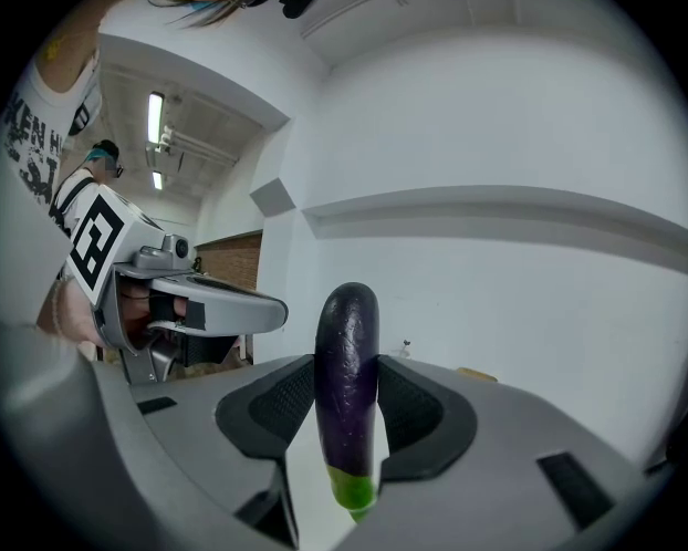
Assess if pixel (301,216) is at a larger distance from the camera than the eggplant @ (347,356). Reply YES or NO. YES
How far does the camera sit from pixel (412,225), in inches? 29.8 in
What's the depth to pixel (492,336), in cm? 51.8 cm
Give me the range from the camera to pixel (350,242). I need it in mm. 965 mm
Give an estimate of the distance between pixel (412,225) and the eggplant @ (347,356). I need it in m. 0.794 m
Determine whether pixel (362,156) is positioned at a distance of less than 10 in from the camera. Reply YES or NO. NO
